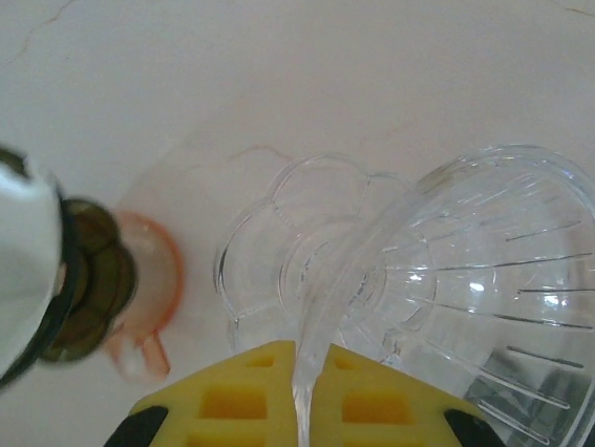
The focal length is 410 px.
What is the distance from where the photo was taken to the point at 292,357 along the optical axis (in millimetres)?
82

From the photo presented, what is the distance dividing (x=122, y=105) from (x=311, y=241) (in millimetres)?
194

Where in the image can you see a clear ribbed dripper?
[489,269]

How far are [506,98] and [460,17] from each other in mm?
81

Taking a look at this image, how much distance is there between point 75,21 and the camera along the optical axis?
0.352 m

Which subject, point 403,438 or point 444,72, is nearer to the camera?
point 403,438

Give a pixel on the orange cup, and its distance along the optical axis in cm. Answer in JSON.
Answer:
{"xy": [148, 277], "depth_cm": 31.3}

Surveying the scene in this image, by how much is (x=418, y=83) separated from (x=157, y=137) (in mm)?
219

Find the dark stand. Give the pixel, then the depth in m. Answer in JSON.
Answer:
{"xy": [87, 288], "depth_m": 0.223}

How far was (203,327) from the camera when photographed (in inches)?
12.28

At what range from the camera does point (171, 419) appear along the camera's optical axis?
6.1cm

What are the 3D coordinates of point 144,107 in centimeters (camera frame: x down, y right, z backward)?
(-9.6, -12.7, -33.9)

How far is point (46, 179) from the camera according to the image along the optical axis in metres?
0.158

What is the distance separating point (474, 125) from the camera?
33.3 cm

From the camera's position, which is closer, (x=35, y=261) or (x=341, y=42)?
(x=35, y=261)

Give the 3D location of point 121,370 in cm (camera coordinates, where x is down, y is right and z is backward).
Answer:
(11.0, -13.1, -30.8)

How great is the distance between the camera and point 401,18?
1.139 ft

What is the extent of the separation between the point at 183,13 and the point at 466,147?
0.265 m

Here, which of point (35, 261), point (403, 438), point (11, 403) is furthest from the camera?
point (11, 403)

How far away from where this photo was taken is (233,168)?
1.082 ft
